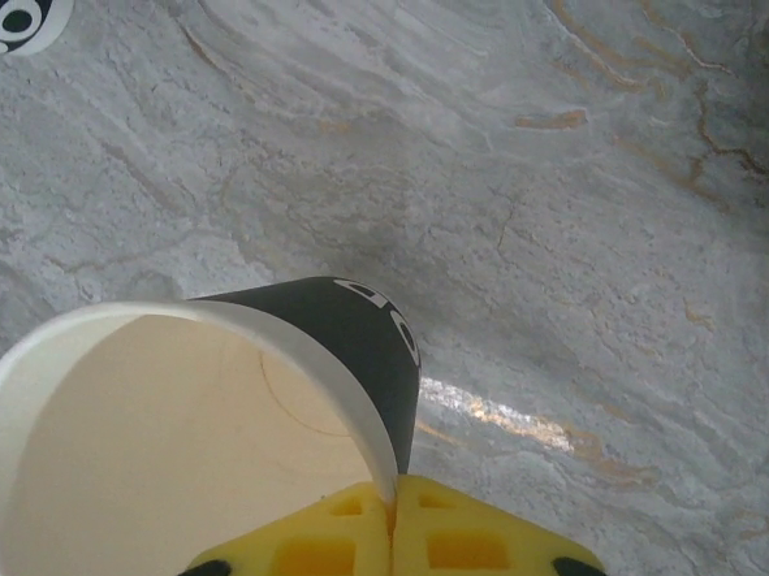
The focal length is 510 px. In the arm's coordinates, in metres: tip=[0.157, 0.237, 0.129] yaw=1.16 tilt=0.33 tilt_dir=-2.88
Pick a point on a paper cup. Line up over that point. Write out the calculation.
Paper cup: pixel (142, 434)
Spot straight below the gripper: (448, 345)
Error right in the image ~ -0.069 m
Error up in the image ~ 0.000 m
Image right, in the arm's axes = (cos(yaw), sin(yaw)) = (cos(1.16), sin(1.16)) = (0.399, 0.917)
Image up, in the arm's axes = (-sin(yaw), cos(yaw)) = (-0.917, 0.399)
Move = error right * image right + error up * image up = -0.069 * (0.399, 0.917) + 0.000 * (-0.917, 0.399) = (-0.028, -0.063) m
Goal = tip + move = (0.157, 0.237) + (-0.028, -0.063) = (0.129, 0.174) m
Distance to move = sqrt((-0.028)**2 + (-0.063)**2) = 0.069 m
Lined up to begin with (within 0.02 m)? 0.069 >= 0.02, so no
